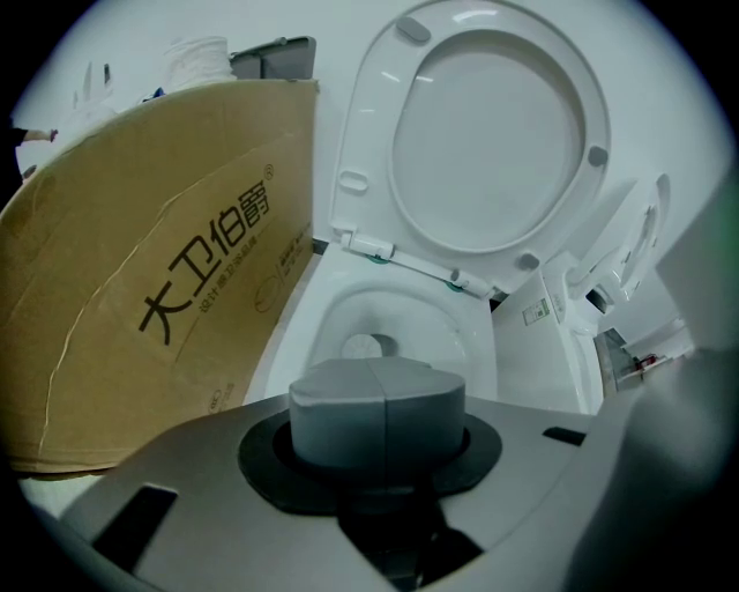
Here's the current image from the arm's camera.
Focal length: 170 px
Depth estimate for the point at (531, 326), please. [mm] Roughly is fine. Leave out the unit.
463

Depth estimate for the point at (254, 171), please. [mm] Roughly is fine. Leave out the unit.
250

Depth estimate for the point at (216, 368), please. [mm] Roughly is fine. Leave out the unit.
291

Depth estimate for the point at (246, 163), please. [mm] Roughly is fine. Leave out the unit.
223

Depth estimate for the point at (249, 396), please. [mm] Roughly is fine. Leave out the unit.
445

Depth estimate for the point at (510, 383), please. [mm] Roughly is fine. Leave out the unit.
511

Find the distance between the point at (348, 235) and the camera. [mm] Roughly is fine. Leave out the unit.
272

